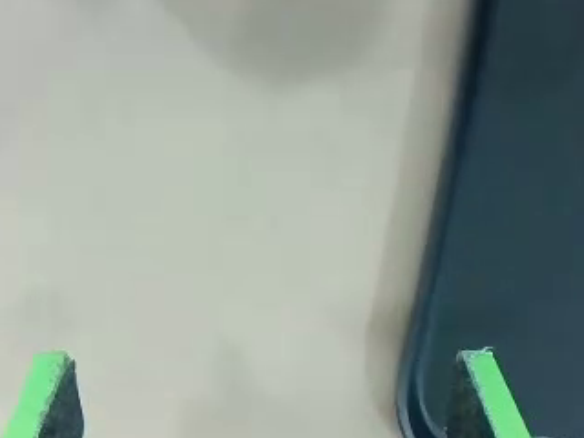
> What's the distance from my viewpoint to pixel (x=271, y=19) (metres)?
Approximately 0.264 metres.
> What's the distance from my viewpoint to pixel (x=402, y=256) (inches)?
Approximately 11.4 inches.
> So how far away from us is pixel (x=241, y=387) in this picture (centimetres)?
Approximately 28.8 centimetres.
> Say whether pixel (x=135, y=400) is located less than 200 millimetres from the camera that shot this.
No.
